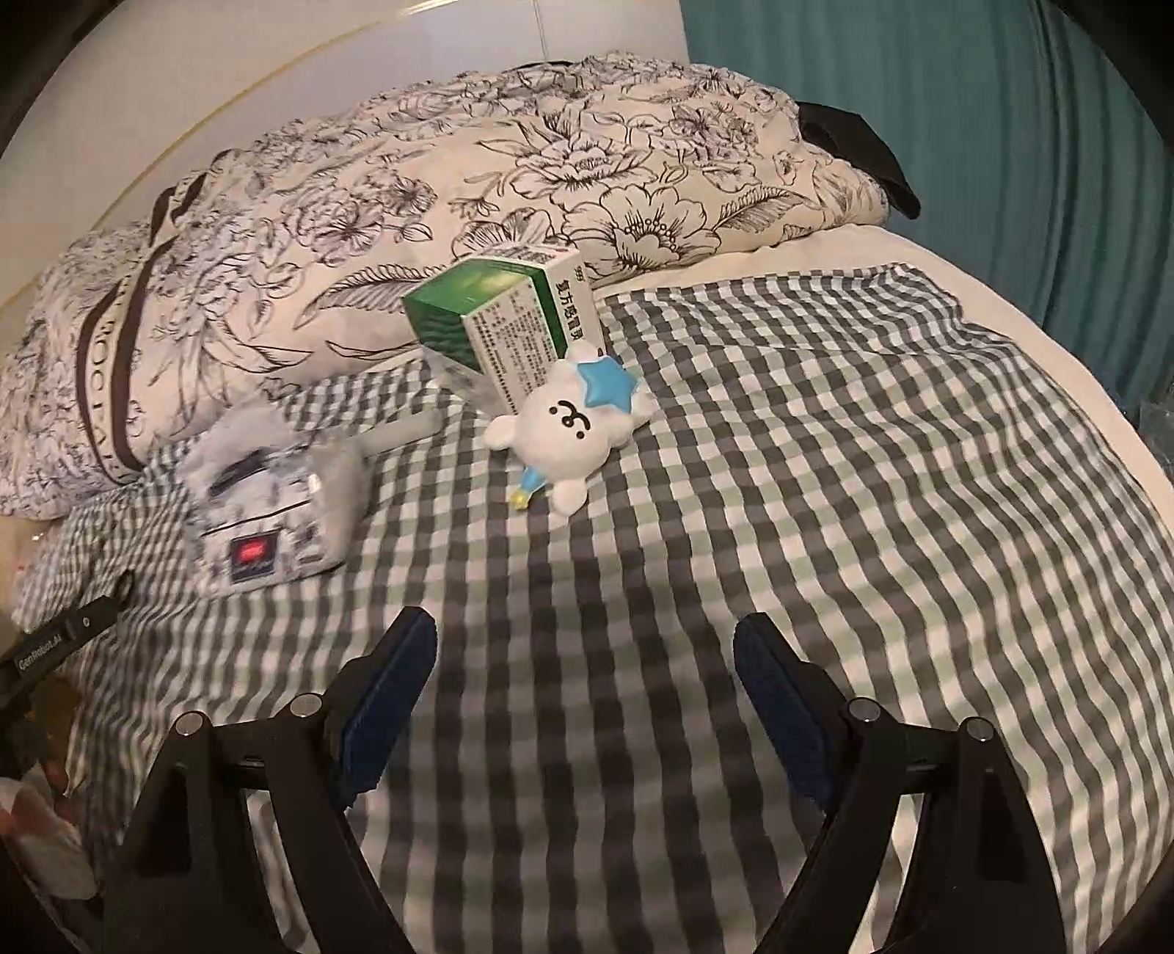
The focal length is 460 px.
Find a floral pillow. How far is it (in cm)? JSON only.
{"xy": [266, 273], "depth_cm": 28.9}
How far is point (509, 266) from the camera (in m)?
0.216
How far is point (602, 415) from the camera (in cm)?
18.9
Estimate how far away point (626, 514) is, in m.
0.187
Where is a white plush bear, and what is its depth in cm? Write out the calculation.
Position in the image: (588, 405)
Opposite edges: (520, 482), (620, 366)
Apparent size = sqrt((620 - 520)**2 + (482 - 366)**2) = 153 px
True size ~ 6.7 cm
Depth = focal length * true size / apparent size = 460 * 6.7 / 153 = 20.1 cm
